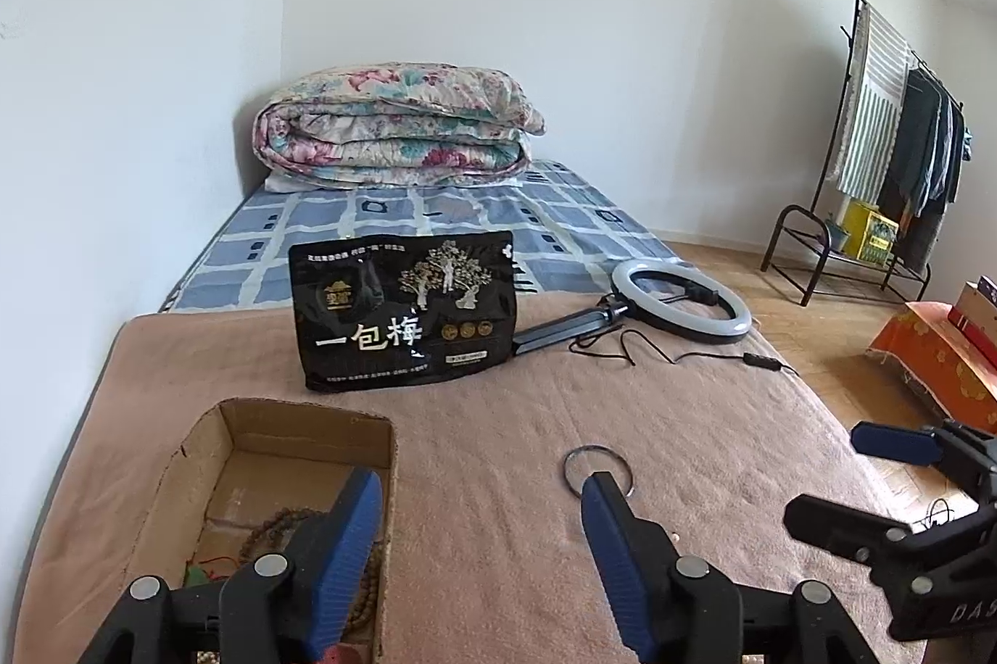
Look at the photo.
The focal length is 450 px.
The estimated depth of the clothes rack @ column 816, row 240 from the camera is 160.6cm.
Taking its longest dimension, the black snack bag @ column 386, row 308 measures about 23.2cm.
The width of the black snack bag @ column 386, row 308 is 15.6cm.
